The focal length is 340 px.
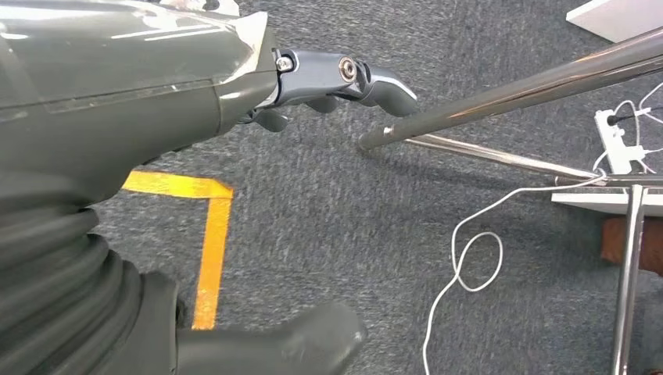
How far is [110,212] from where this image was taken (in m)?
0.07

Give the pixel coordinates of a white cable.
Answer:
[470,258]
